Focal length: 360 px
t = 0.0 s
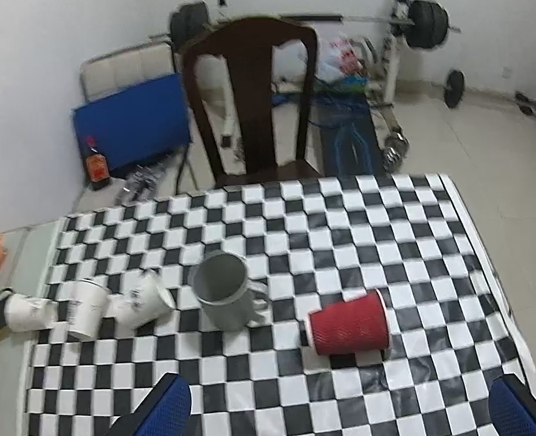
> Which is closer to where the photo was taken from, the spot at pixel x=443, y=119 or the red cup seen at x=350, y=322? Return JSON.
{"result": "red cup seen at x=350, y=322"}
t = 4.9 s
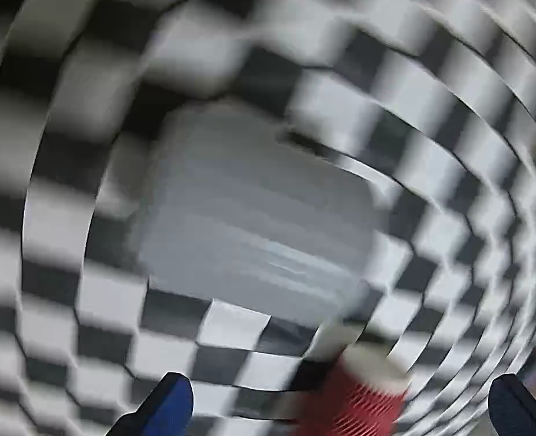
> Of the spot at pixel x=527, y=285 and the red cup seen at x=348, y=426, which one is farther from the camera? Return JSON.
{"result": "spot at pixel x=527, y=285"}
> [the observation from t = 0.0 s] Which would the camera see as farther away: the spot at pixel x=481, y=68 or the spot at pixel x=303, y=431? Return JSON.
{"result": "spot at pixel x=481, y=68"}
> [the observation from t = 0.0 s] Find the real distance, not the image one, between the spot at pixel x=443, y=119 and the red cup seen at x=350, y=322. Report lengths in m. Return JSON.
{"result_m": 2.2}
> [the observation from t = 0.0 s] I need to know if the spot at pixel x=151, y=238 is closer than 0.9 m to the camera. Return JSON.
{"result": true}
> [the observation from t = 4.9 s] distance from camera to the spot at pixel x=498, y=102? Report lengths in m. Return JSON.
{"result_m": 0.2}
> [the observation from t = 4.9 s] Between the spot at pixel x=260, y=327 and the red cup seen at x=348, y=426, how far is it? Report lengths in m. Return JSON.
{"result_m": 0.1}
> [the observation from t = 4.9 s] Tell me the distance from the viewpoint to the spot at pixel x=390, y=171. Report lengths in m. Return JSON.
{"result_m": 0.2}
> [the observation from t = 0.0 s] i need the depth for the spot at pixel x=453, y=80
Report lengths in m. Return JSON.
{"result_m": 2.2}
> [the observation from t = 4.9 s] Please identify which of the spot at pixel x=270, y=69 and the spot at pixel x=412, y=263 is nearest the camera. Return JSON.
{"result": "spot at pixel x=270, y=69"}
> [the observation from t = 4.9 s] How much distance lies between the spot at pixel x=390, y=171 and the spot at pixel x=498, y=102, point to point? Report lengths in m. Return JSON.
{"result_m": 0.1}
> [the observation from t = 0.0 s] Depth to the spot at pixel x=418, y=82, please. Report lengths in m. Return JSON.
{"result_m": 2.3}
